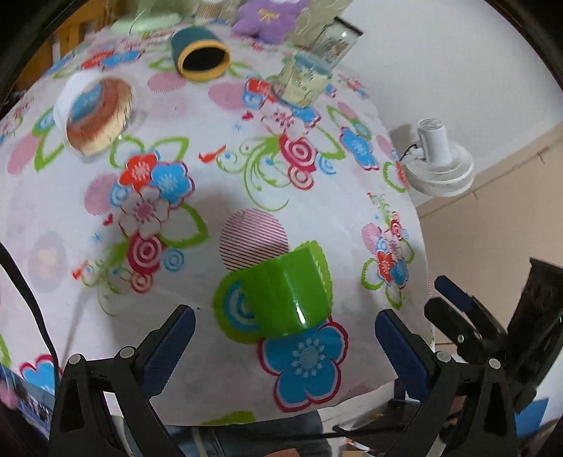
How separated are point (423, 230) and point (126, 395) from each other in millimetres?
1411

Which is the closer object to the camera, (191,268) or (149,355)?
(149,355)

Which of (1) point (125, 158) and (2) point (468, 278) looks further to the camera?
(2) point (468, 278)

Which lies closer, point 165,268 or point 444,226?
point 165,268

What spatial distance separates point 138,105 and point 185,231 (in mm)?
161

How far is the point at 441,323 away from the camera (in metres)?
0.122

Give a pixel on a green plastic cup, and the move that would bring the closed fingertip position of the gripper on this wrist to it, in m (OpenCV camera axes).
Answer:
(287, 290), offset (0.002, -0.007, 0.000)

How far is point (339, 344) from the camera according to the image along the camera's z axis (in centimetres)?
17.5

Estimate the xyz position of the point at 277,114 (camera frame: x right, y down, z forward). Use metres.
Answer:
(-0.007, -0.159, 0.229)

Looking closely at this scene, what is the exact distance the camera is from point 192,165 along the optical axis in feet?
0.540

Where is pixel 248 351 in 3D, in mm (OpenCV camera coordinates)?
(-25, 76, 141)

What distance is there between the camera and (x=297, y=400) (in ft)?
0.464

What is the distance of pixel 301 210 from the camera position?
0.201 meters

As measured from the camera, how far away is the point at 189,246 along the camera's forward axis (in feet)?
0.478

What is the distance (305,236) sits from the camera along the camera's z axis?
0.193m

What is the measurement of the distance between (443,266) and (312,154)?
1.164 m

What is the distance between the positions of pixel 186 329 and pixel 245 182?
132 millimetres

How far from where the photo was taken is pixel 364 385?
0.563ft

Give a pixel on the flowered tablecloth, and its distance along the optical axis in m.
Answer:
(218, 197), 0.167 m
